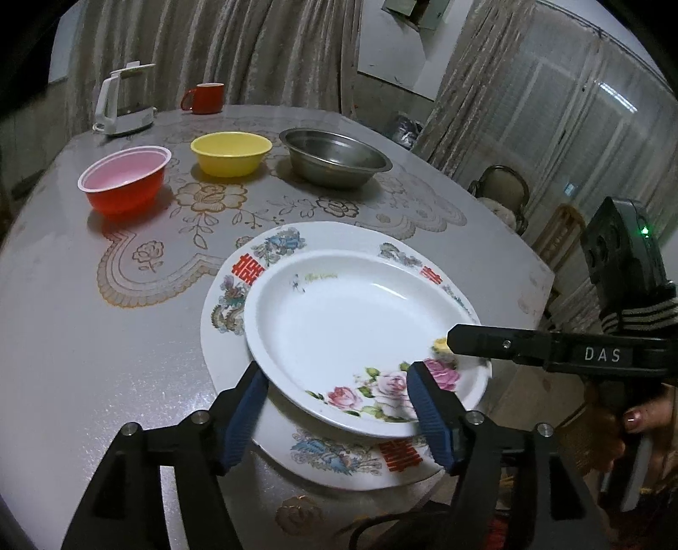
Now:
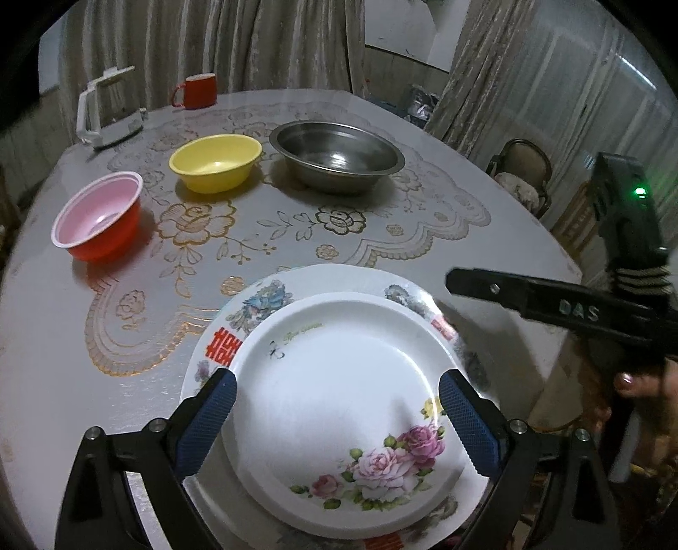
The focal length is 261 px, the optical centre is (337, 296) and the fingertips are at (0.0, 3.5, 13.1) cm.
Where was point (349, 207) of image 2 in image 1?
[344, 199]
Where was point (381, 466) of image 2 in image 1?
[400, 386]
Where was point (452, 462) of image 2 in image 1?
[470, 388]
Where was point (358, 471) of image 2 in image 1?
[377, 389]
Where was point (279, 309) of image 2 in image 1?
[294, 249]
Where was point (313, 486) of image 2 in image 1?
[329, 396]
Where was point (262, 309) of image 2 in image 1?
[281, 247]
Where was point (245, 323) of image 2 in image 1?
[267, 254]
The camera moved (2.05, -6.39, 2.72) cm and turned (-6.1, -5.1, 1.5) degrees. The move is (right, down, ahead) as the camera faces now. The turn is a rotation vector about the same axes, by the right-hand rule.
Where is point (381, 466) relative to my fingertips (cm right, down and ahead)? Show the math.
Same point in image 1: (400, 386)
Lens distortion: too large to triangulate
Depth ≈ 13.3 cm
Right of the camera ≈ 2.7 cm
Down from the camera ≈ 10.4 cm
From the fingertips = (right, down, depth) - fingertips = (2.7, 10.4, 13.3) - (0.0, 3.5, 13.1) = (2.7, 6.9, 0.2) cm
If I closed now, would that point be between the fingertips? no
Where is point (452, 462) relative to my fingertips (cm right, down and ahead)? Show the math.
Same point in image 1: (470, 388)
Lens distortion: too large to triangulate
Depth ≈ 12.7 cm
Right of the camera ≈ 7.2 cm
Down from the camera ≈ 10.4 cm
From the fingertips = (right, down, depth) - fingertips = (7.2, 10.4, 12.7) - (0.0, 3.5, 13.1) = (7.2, 6.9, -0.4) cm
If I closed now, would that point be between the fingertips? no
